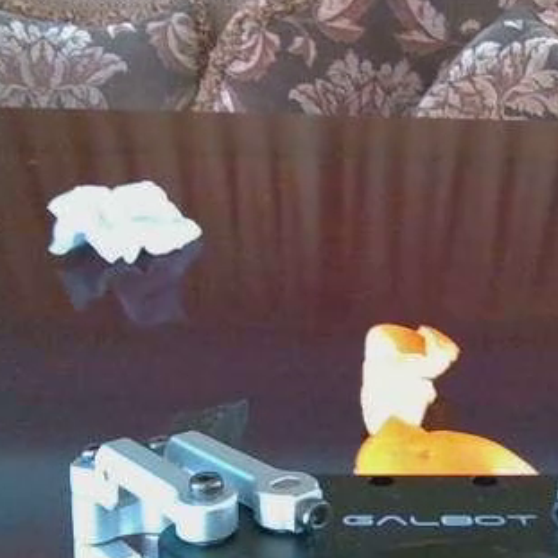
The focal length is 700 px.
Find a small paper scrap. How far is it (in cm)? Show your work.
Position in the image: (131, 219)
Opposite edges: (55, 227), (189, 219)
Apparent span = sqrt((189 - 55)^2 + (227 - 219)^2) = 134 px
True span ≈ 6.4 cm
Depth = focal length * true span / apparent span = 700 * 6.4 / 134 = 33.4 cm
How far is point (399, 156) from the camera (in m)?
0.460
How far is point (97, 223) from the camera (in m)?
0.345
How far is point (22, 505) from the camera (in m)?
0.234
